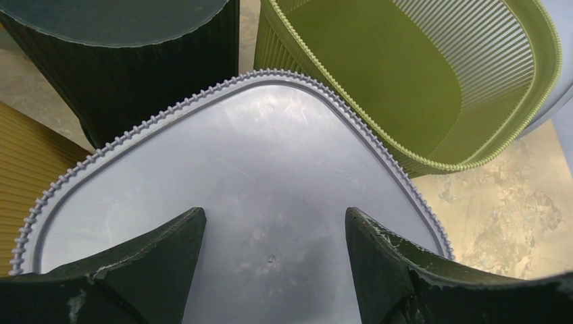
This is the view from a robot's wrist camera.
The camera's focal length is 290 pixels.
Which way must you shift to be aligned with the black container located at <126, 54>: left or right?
left
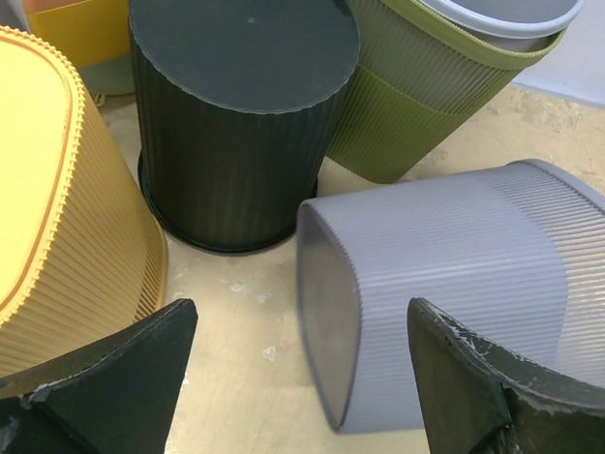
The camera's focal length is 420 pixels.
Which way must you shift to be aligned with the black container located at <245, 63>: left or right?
left
